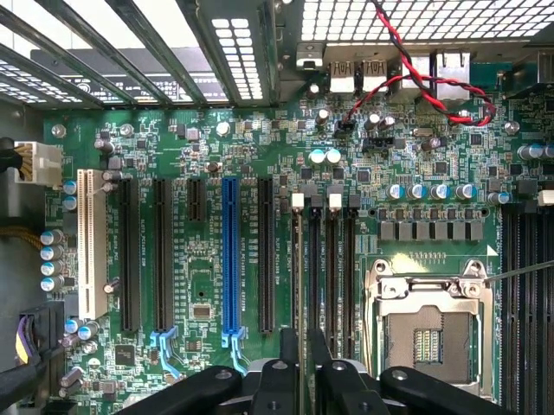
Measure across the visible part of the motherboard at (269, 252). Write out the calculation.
True size ≈ 27.8 cm
Edges: (45, 259), (516, 245)
Size in pixels = √((516 - 45)² + (259 - 245)²) = 471 px
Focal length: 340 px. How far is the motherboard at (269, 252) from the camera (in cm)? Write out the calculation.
Depth = focal length · true size / size in pixels = 340 · 27.8 / 471 = 20.1 cm
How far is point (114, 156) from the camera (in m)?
0.205
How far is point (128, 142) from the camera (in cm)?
20.6
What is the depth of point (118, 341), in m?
0.207
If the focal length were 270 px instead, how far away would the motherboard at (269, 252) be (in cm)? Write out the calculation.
Depth = focal length · true size / size in pixels = 270 · 27.8 / 471 = 15.9 cm
